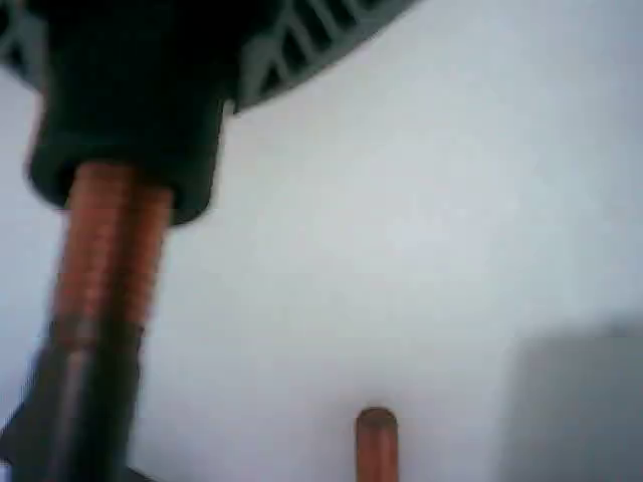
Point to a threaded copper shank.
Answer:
[100,257]

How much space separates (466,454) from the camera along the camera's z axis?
0.675 feet

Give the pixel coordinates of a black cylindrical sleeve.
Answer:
(125,151)
